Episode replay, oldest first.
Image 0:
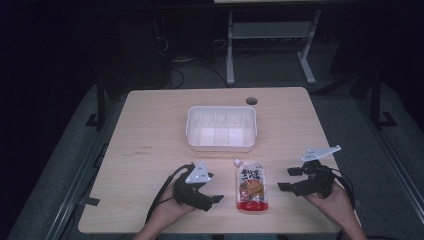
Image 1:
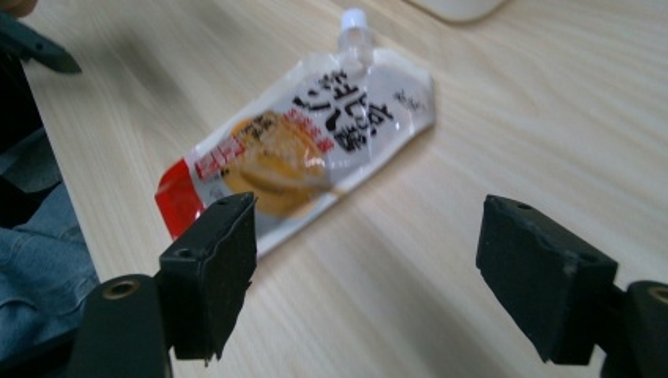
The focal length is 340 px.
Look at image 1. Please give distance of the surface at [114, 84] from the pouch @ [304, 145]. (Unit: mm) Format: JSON {"estimate_mm": 212}
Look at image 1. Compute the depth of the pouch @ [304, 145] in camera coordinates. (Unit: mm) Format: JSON {"estimate_mm": 178}
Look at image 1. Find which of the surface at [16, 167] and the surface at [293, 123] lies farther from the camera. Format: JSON {"estimate": "surface at [16, 167]"}
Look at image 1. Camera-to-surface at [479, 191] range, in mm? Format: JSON {"estimate_mm": 163}
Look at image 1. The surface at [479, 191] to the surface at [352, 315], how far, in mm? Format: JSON {"estimate_mm": 84}
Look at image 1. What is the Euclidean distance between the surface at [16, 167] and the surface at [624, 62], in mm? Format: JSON {"estimate_mm": 1744}
